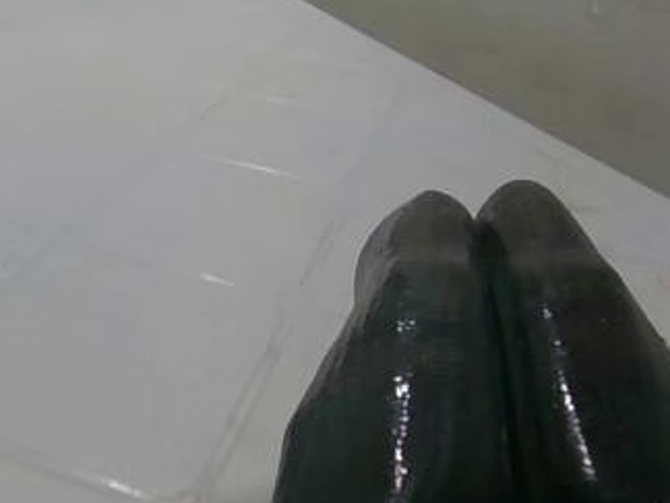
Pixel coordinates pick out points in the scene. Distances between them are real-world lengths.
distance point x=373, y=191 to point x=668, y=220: 0.16 m
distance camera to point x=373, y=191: 0.45 m
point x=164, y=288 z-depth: 0.35 m
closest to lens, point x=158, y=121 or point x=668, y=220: point x=668, y=220
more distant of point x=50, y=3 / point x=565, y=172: point x=50, y=3
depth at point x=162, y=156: 0.47 m
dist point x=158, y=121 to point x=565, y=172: 0.25 m
